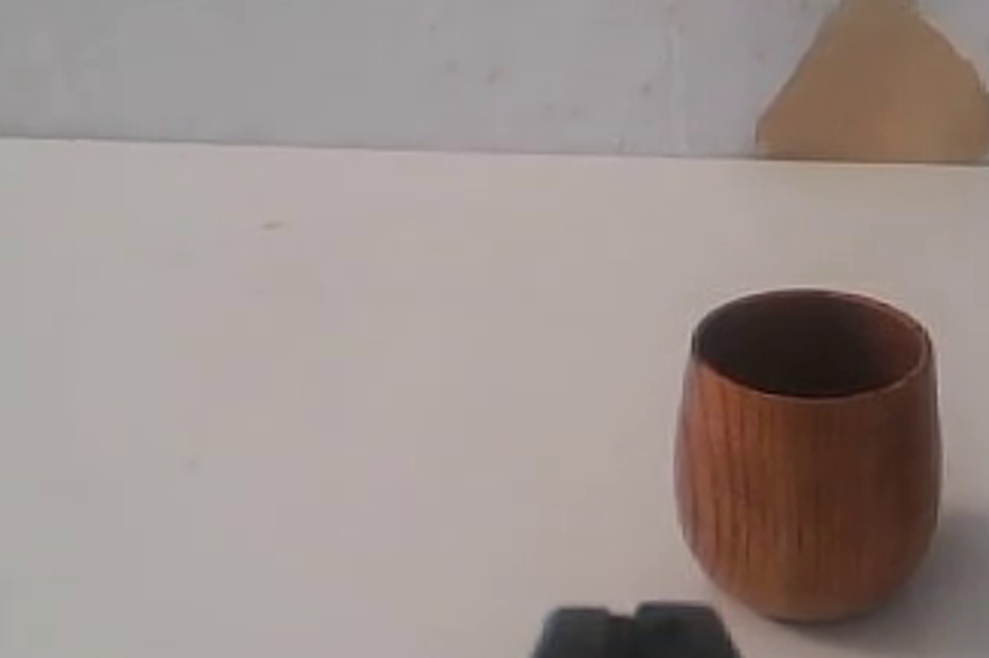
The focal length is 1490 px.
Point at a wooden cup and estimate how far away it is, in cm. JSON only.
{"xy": [808, 419], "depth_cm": 39.1}
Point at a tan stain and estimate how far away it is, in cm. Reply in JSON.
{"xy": [884, 86], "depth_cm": 68.3}
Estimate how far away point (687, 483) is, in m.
0.43
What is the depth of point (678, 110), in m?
0.70
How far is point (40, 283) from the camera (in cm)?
61.6
